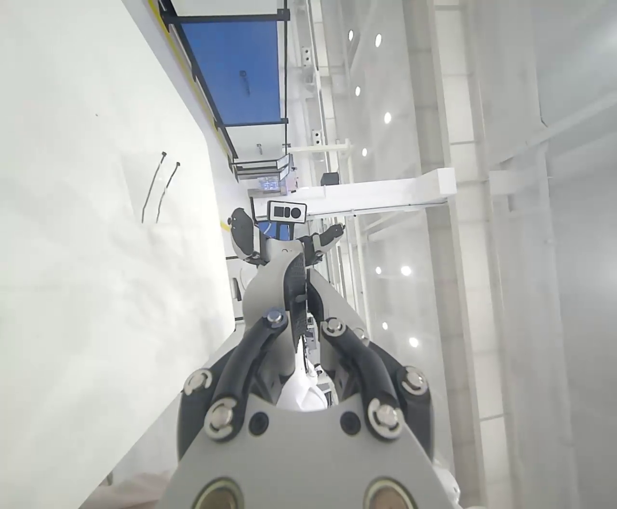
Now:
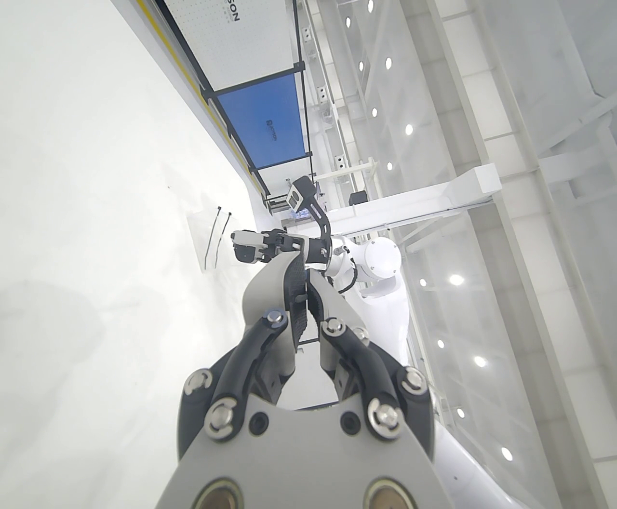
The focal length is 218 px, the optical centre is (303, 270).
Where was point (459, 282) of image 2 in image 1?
[407, 273]
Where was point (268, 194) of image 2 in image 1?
[235, 158]
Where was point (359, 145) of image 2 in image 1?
[338, 123]
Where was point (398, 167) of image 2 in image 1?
[372, 154]
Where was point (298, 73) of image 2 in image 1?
[281, 22]
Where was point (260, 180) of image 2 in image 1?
[227, 138]
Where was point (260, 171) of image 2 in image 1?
[228, 129]
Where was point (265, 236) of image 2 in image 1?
moved
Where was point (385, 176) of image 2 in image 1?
[359, 161]
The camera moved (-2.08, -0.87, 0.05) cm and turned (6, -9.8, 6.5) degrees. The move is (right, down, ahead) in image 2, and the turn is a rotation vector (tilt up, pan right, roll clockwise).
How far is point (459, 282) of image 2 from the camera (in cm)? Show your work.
Same point in image 1: (407, 273)
Lens distortion: small
With the camera's turn undone = (407, 273) rotated by (-6, 9.8, -6.5) degrees = (459, 282)
Shift in x = 459 - 459 = 0 px, too small to triangulate
Depth ≈ 354.9 cm
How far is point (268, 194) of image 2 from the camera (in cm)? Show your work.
Same point in image 1: (235, 158)
Lens distortion: small
With the camera's turn undone = (235, 158) rotated by (-6, 9.8, -6.5) degrees = (266, 195)
Shift in x = 266 - 268 = -2 px, too small to triangulate
Depth ≈ 387.0 cm
